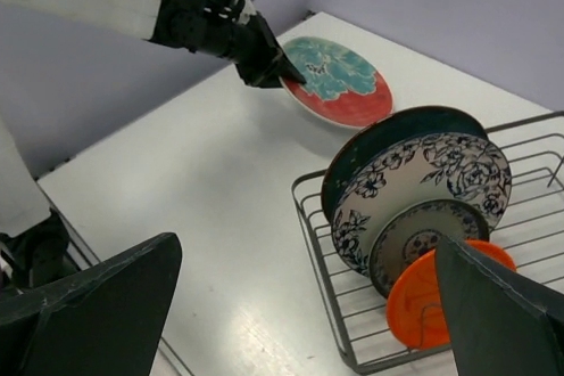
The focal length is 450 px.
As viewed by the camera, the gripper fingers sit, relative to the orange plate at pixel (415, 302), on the left.
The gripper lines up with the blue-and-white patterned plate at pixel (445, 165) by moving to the right.
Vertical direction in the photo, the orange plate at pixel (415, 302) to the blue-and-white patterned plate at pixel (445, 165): up.
